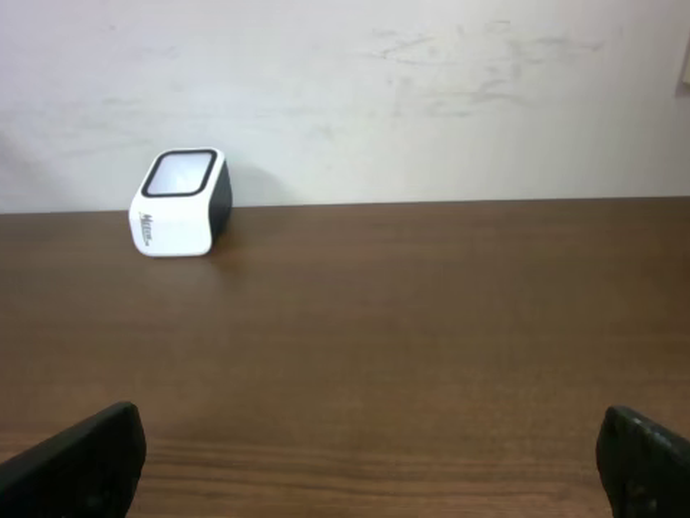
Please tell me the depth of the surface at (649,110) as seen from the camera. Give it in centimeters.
54.3

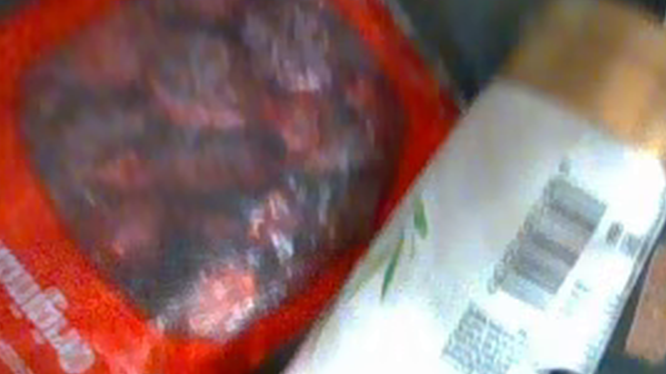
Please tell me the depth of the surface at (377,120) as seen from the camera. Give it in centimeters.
19.3

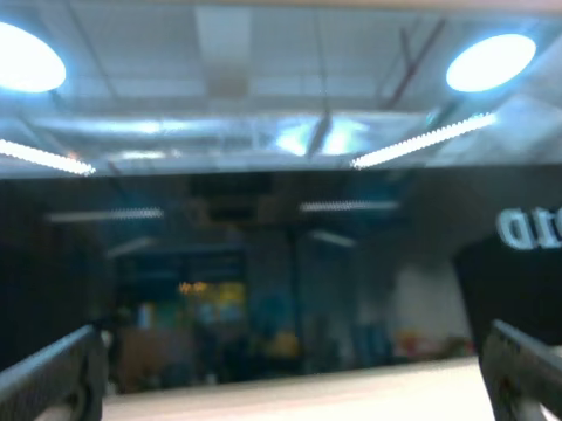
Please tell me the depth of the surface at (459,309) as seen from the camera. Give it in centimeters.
60.3

